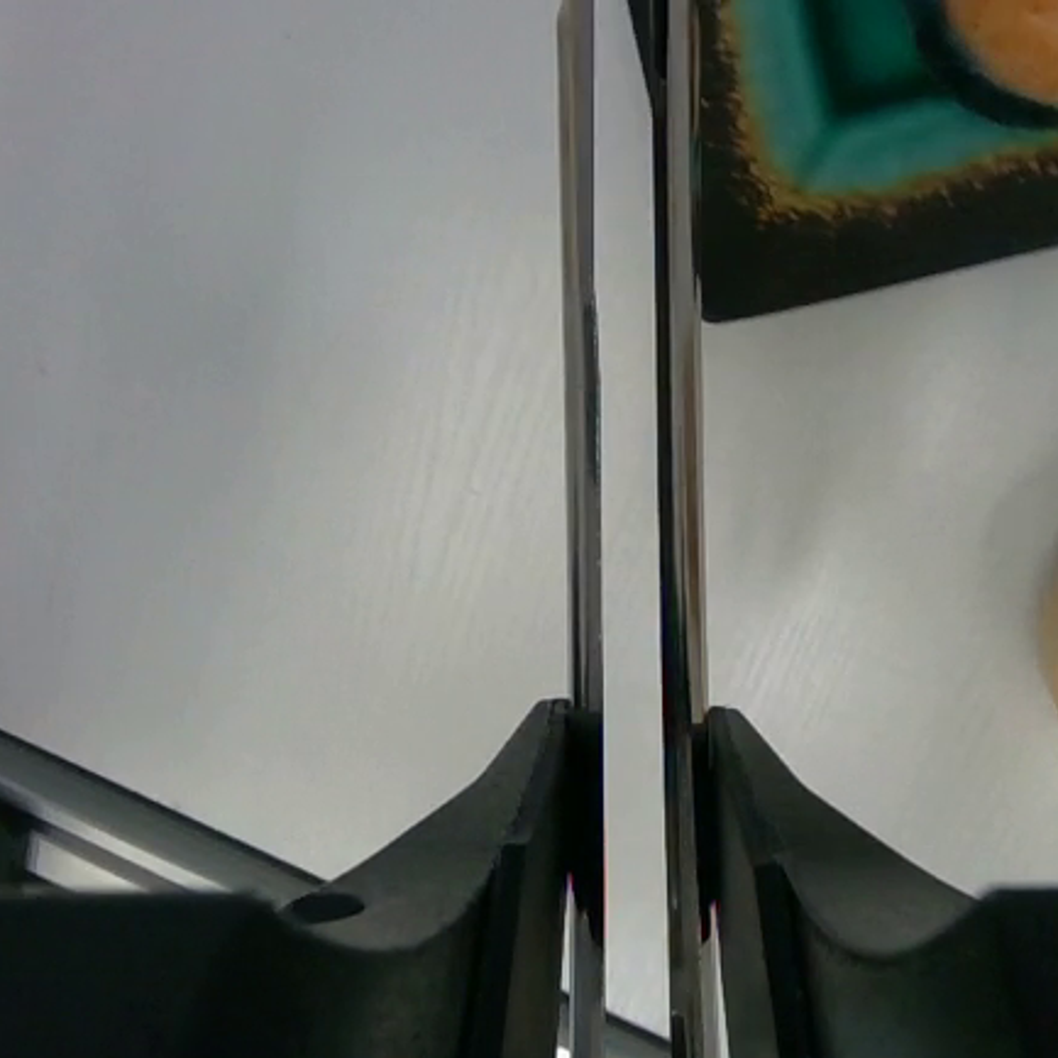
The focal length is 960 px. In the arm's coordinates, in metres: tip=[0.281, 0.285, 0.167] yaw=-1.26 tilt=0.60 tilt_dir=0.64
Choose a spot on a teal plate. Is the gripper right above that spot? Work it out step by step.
Teal plate: pixel (851, 182)
Where the gripper would land: (758, 510)
Offset right in the image ≈ 0.024 m
Offset up in the image ≈ 0.092 m
Image right, in the arm's axes = (cos(yaw), sin(yaw)) = (cos(-1.26), sin(-1.26)) = (0.306, -0.952)
Image up, in the arm's axes = (-sin(yaw), cos(yaw)) = (0.952, 0.306)
Move = offset right * image right + offset up * image up = 0.024 * (0.306, -0.952) + 0.092 * (0.952, 0.306) = (0.095, 0.005) m
Goal = tip + move = (0.281, 0.285) + (0.095, 0.005) = (0.376, 0.290) m
Distance to move = sqrt(0.095^2 + 0.005^2) = 0.095 m
Lined up (within 0.02 m)? 0.095 >= 0.02, so no
